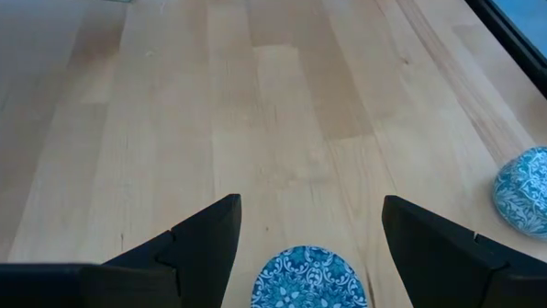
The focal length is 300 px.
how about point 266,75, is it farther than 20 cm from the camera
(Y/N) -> Y
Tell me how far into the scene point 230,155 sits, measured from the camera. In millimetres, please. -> 253 mm
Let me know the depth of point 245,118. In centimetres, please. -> 27.5 cm
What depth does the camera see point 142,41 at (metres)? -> 0.331 m
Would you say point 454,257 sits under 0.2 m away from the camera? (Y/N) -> Y
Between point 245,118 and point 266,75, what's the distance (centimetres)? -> 5.8 cm
